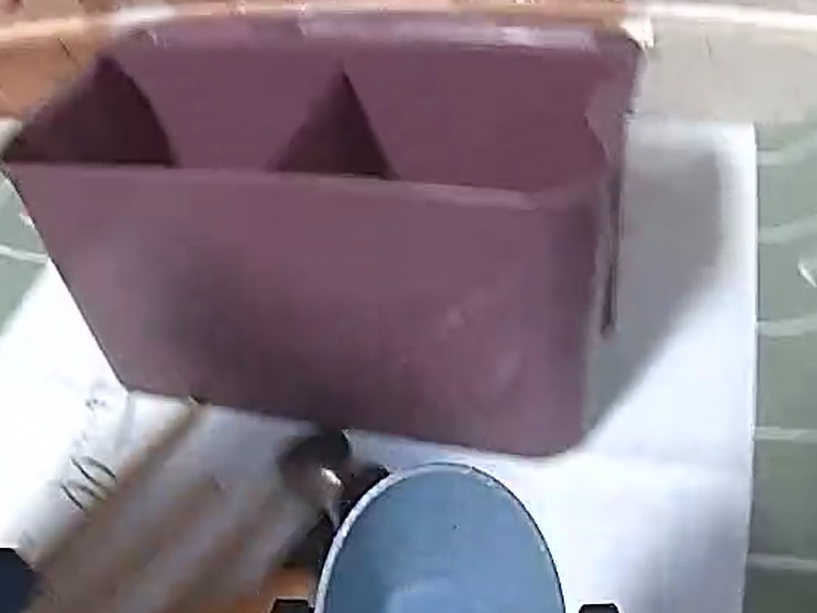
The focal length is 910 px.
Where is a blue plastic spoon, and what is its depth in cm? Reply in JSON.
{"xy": [435, 593], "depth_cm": 13.0}
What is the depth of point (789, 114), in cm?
36.8
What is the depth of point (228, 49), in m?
0.29
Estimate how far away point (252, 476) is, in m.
0.30
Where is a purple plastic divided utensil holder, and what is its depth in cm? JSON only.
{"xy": [361, 225], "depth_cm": 22.8}
